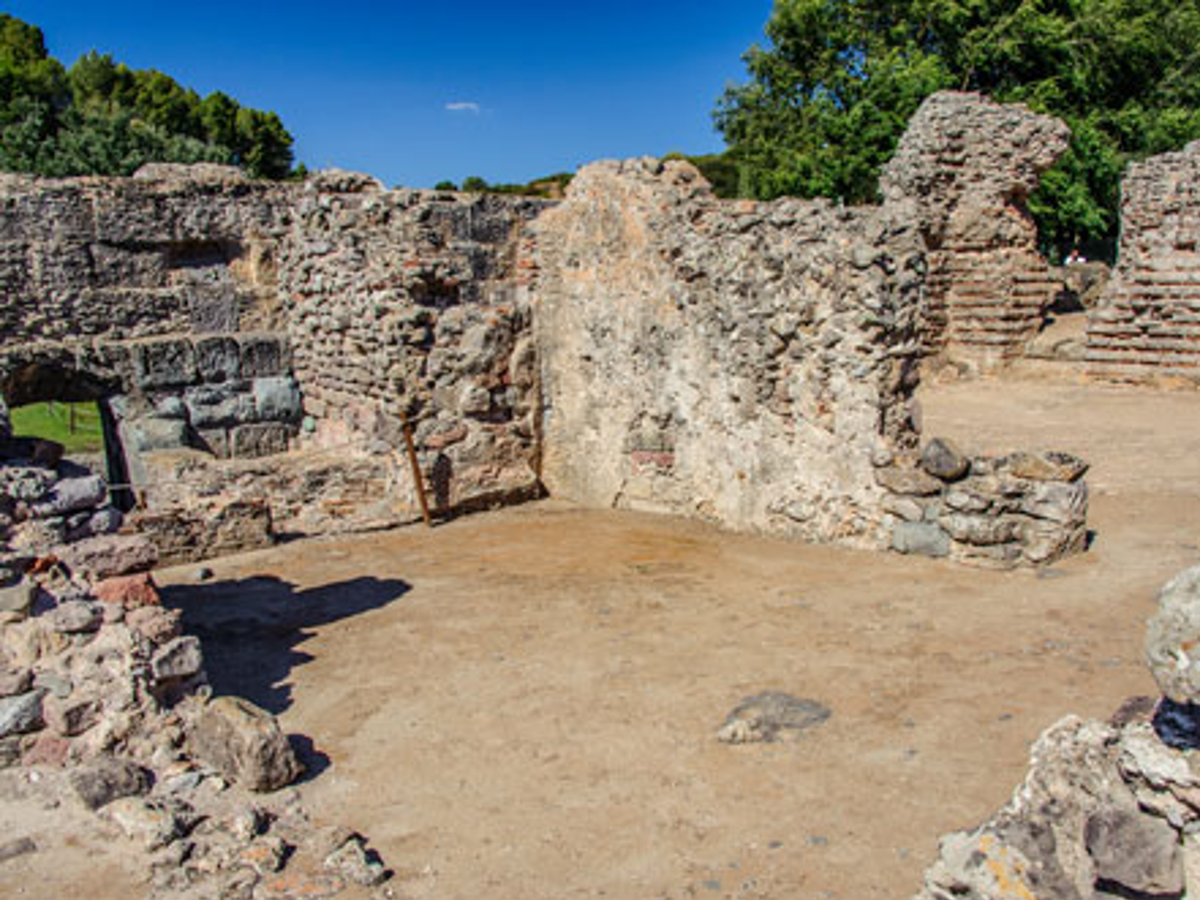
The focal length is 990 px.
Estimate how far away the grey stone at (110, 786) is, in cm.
332.8
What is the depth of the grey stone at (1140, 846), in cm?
201.0
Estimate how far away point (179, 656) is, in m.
3.809
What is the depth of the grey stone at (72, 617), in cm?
374.4
